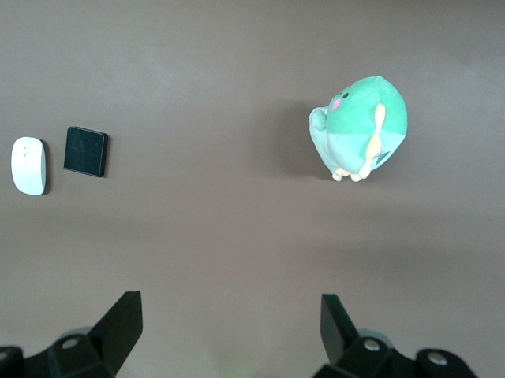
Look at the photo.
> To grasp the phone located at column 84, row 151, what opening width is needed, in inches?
approximately 3.1 in
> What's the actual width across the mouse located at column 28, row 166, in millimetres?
approximately 62 mm
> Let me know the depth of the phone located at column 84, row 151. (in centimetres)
approximately 57.3 cm
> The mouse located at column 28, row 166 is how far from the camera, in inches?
approximately 22.7 in
